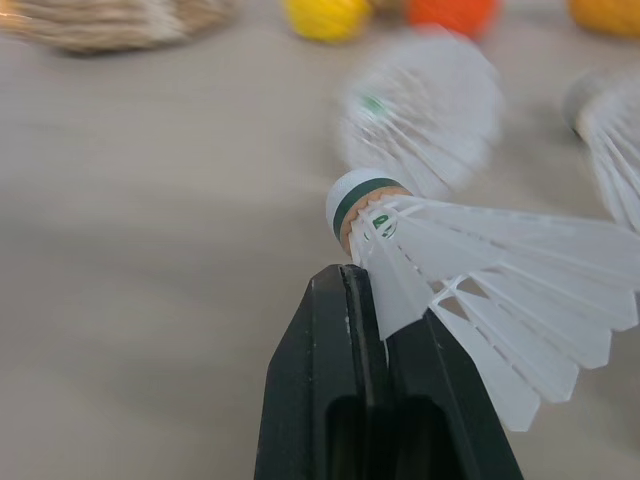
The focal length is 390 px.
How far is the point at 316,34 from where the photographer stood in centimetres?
30.1

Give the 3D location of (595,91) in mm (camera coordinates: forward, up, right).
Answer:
(157, 60, 110)

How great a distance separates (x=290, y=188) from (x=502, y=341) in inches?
4.53

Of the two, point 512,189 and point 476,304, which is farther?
point 512,189

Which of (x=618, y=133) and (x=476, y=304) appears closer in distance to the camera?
(x=476, y=304)

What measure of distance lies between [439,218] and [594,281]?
0.041 meters

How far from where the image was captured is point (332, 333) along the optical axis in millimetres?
65

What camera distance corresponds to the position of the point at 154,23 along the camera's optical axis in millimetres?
328

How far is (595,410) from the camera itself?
0.091 metres

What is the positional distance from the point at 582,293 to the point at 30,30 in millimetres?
443

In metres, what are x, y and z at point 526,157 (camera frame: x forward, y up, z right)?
(0.174, 0.037, 0.091)

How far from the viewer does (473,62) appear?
165mm

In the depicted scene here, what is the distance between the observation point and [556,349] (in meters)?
0.095

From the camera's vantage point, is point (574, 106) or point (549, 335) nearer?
point (549, 335)

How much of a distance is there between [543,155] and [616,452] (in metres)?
0.125

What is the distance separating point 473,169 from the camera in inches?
6.92

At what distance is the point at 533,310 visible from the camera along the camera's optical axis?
97mm
